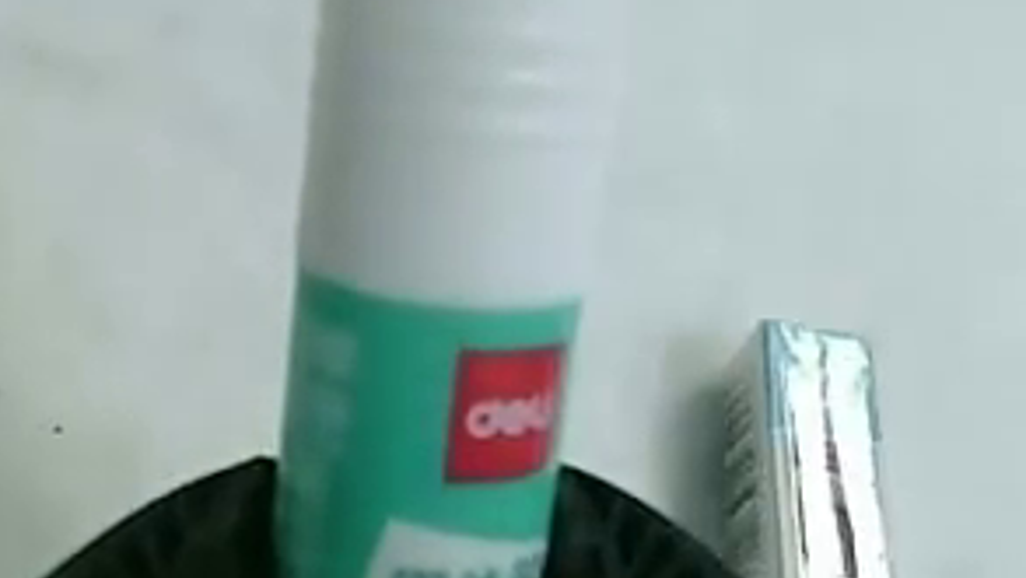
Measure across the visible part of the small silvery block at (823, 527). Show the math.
Actual span ≈ 2.1 cm
Edge pixels: (722, 539), (885, 521)
Span in pixels = √((885 - 722)² + (539 - 521)²) = 164 px
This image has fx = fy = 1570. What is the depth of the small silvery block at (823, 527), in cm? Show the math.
Distance = focal length · actual span / span in pixels = 1570 · 2.1 / 164 = 20.1 cm
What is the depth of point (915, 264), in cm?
24.5
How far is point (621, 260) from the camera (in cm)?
23.0
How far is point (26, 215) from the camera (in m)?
0.21
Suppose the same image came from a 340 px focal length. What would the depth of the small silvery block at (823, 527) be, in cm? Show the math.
Distance = focal length · actual span / span in pixels = 340 · 2.1 / 164 = 4.4 cm
